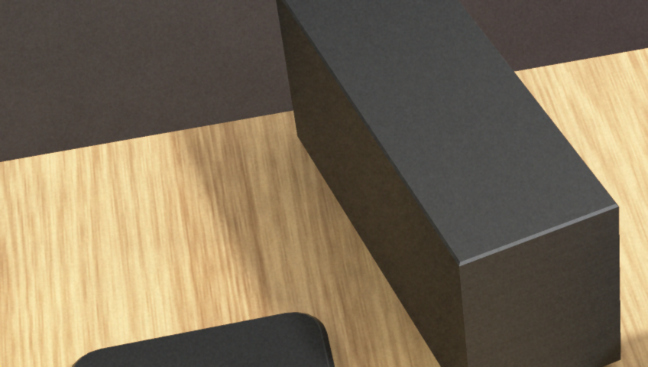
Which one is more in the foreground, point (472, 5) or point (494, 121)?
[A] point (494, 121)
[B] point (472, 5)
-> [A]
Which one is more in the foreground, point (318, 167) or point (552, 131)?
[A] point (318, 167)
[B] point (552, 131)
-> [B]
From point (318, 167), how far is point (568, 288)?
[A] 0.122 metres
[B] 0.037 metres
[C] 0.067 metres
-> [A]
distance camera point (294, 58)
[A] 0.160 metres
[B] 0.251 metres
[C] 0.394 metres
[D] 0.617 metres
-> [D]
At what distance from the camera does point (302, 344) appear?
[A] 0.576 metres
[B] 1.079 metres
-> [A]
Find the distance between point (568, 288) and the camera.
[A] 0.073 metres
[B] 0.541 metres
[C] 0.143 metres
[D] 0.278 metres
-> [B]
